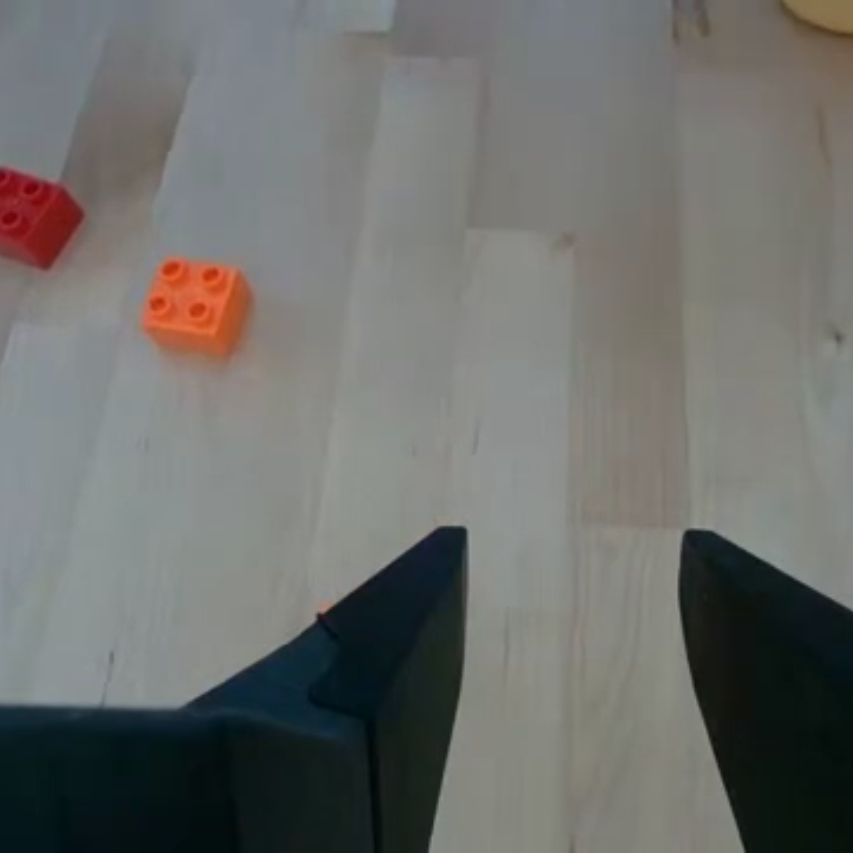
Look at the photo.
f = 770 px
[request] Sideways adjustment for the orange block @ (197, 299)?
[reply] Left 13.0 cm.
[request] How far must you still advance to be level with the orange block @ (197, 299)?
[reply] 20.7 cm.
